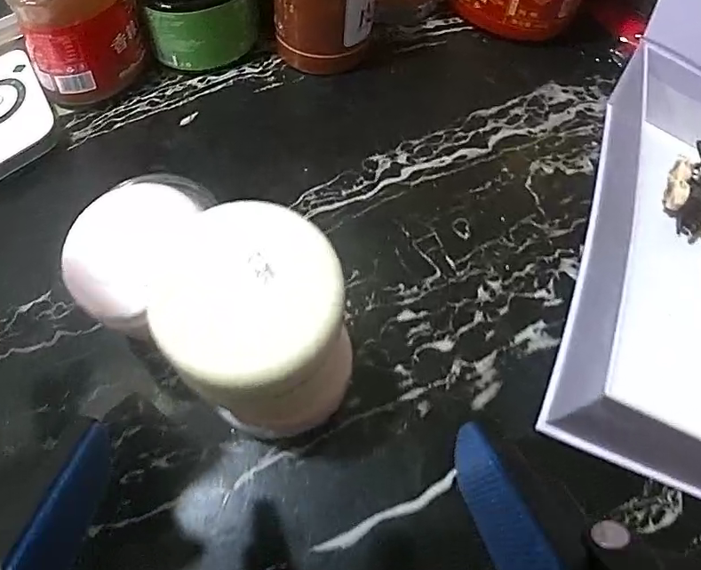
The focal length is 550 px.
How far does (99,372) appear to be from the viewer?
0.742 feet

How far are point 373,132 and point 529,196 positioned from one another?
0.303 ft

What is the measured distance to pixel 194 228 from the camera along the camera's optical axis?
142mm

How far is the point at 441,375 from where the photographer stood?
23.9 centimetres

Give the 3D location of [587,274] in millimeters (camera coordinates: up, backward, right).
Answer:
(5, -256, 119)

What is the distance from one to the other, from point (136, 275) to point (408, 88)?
0.20 m

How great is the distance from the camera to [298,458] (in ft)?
0.72

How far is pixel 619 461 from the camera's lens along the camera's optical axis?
22.6 cm

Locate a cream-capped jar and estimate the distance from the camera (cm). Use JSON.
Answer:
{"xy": [248, 306], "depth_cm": 13.3}

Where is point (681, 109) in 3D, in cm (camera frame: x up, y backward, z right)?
(10.8, -29.1, 21.6)

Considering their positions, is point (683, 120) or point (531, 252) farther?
point (683, 120)

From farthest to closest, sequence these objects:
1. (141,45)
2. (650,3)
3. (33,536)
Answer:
(650,3)
(141,45)
(33,536)

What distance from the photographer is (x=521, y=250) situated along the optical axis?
0.27 m

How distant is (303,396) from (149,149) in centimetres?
18.9

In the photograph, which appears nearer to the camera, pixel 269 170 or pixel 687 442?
pixel 687 442

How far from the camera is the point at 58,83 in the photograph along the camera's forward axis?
262 mm

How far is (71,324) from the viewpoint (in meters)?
0.23

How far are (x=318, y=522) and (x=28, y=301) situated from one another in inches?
6.83
